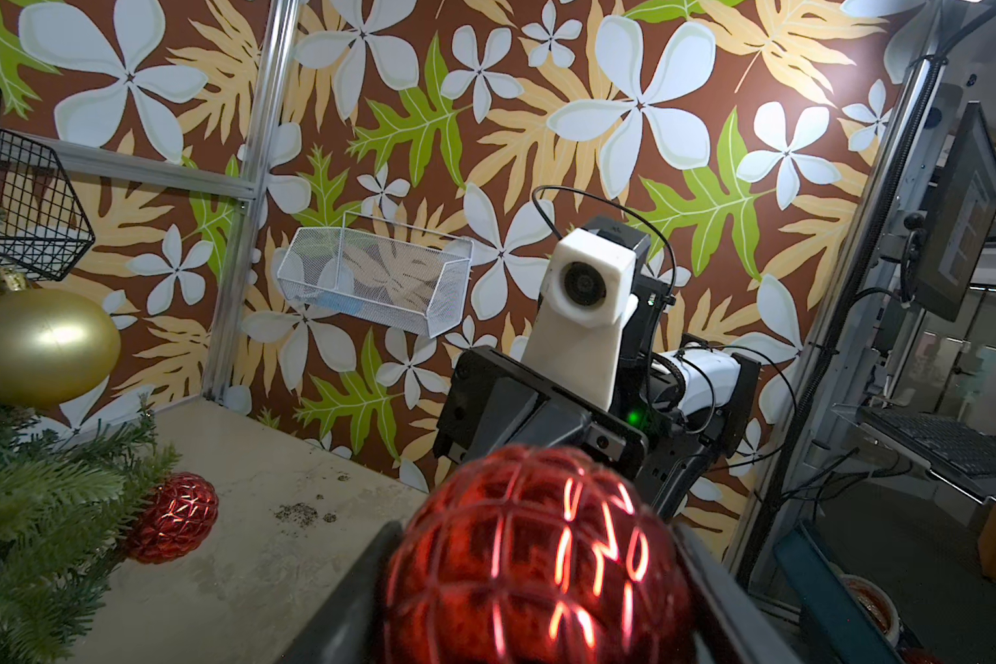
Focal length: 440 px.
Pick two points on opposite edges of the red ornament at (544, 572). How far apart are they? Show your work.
True size ≈ 4.8 cm
Endpoints: (386, 572), (682, 572)
Size in pixels = 682 − 386 = 296 px
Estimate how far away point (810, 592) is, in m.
0.615
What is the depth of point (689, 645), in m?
0.064
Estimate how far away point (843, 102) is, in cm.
64.4
